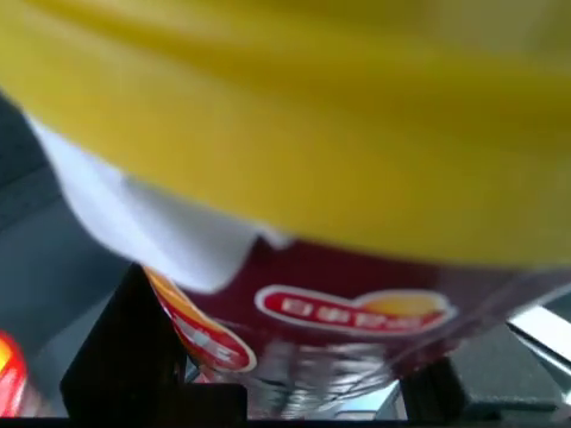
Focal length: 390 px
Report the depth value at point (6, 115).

approximately 33.7 cm

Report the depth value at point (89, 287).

approximately 37.1 cm

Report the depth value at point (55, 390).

approximately 30.4 cm

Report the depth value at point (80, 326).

approximately 34.5 cm

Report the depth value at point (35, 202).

approximately 41.1 cm

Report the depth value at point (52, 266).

approximately 37.8 cm

